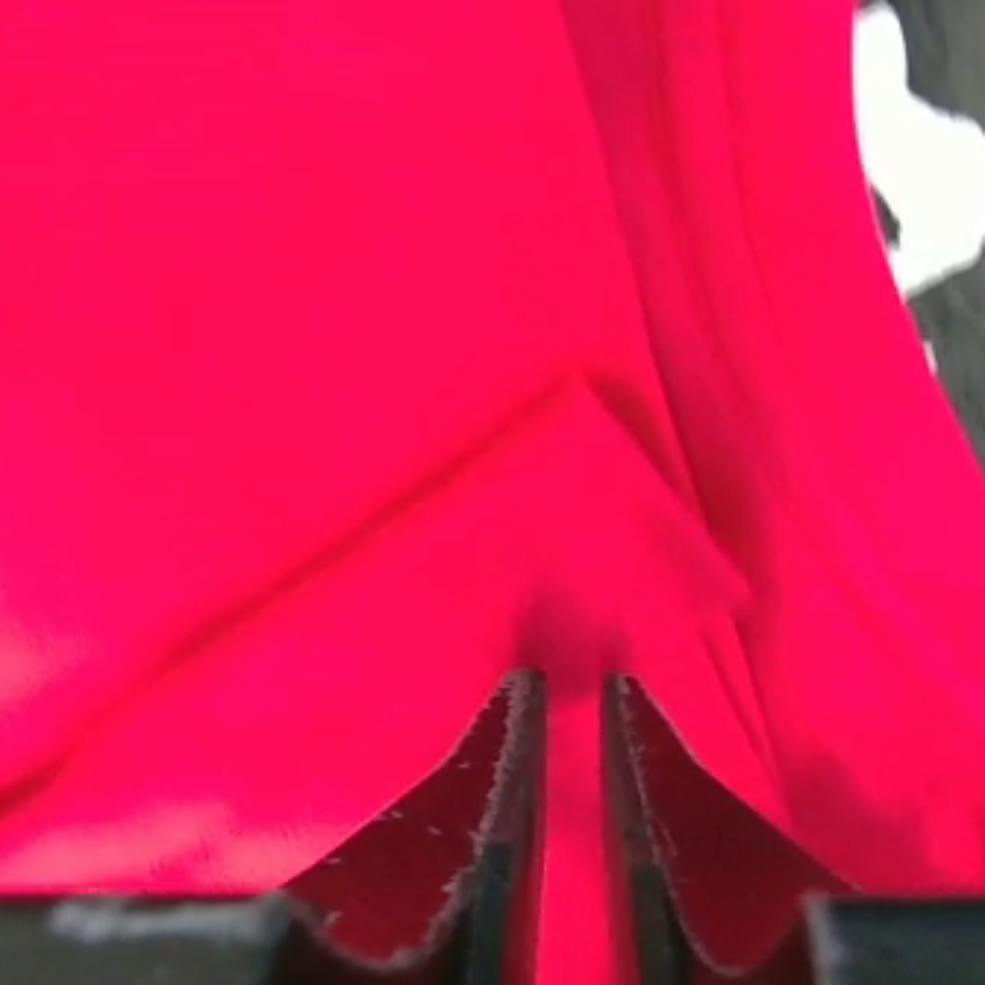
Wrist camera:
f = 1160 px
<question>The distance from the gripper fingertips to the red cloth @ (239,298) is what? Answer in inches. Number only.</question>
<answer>2.5</answer>
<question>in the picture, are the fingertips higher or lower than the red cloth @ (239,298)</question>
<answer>lower</answer>
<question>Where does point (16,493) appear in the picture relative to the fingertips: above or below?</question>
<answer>above</answer>
